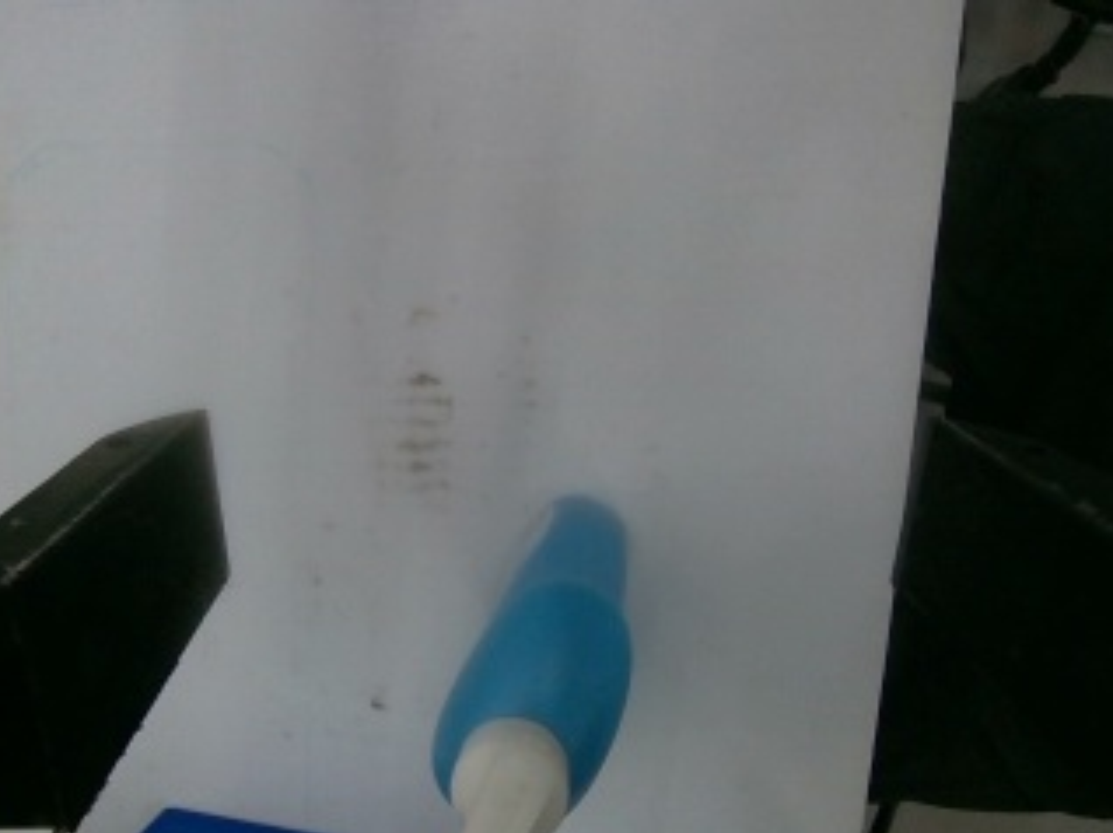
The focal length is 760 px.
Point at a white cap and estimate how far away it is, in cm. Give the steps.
Location: (512, 775)
Edges: (453, 778), (568, 778)
Size in pixels = 568 - 453 = 115 px
Physical size ~ 3.2 cm
Depth = focal length * physical size / size in pixels = 760 * 3.2 / 115 = 21.1 cm
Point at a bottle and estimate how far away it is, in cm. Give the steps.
Location: (530, 712)
Edges: (478, 644), (622, 716)
Size in pixels = sqrt((622 - 478)**2 + (716 - 644)**2) = 161 px
Physical size ~ 5.0 cm
Depth = focal length * physical size / size in pixels = 760 * 5.0 / 161 = 23.6 cm
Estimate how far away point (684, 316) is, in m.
0.37
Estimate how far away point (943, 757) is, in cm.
47.1
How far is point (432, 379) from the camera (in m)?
0.39
